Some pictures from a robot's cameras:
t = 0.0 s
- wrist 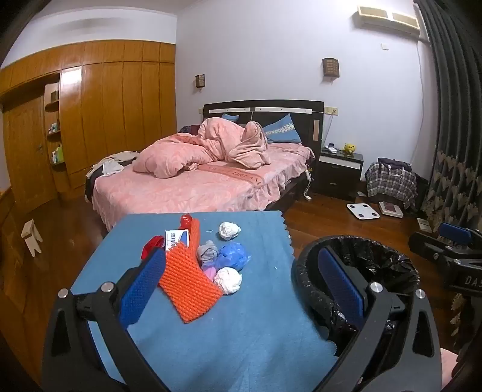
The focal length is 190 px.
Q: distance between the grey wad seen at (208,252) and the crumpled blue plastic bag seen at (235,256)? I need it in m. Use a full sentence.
As the crow flies, the grey wad seen at (208,252) to the crumpled blue plastic bag seen at (235,256) is 0.061 m.
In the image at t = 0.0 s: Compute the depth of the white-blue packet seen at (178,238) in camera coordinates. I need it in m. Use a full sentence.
As far as I can tell, the white-blue packet seen at (178,238) is 0.385 m from the camera.
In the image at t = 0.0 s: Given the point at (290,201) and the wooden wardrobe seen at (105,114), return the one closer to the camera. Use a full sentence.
The point at (290,201) and the wooden wardrobe seen at (105,114) differ in depth, and the closer of them is the point at (290,201).
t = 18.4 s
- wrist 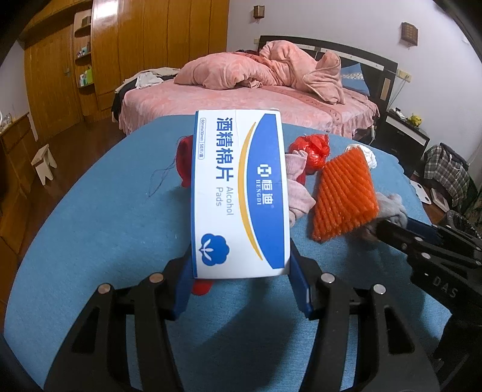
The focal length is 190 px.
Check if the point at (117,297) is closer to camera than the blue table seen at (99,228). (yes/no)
yes
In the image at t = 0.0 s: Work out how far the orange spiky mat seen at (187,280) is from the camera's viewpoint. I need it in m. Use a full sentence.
The distance from the camera to the orange spiky mat seen at (187,280) is 0.309 m.
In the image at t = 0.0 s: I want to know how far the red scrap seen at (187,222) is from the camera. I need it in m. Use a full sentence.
The camera's distance to the red scrap seen at (187,222) comes out to 0.445 m.
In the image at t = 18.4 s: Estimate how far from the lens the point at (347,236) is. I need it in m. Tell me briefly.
The point at (347,236) is at a depth of 0.165 m.
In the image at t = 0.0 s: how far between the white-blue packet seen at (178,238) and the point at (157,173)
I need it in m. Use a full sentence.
The point at (157,173) lies at a distance from the white-blue packet seen at (178,238) of about 0.867 m.
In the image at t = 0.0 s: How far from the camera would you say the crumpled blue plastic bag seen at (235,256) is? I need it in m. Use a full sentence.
Measured from the camera, the crumpled blue plastic bag seen at (235,256) is 0.384 m away.
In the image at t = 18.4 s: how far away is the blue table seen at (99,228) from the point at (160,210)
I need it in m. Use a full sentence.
The real-world distance between the point at (160,210) and the blue table seen at (99,228) is approximately 0.073 m.
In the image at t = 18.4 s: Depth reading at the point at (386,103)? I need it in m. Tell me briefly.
The camera depth at the point at (386,103) is 1.294 m.
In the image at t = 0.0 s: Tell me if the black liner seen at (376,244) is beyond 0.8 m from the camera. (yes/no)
no
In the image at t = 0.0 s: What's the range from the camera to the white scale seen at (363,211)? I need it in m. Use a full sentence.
The range from the camera to the white scale seen at (363,211) is 1.534 m.
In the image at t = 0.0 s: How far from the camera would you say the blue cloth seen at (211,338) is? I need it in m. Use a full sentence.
The camera's distance to the blue cloth seen at (211,338) comes out to 0.245 m.
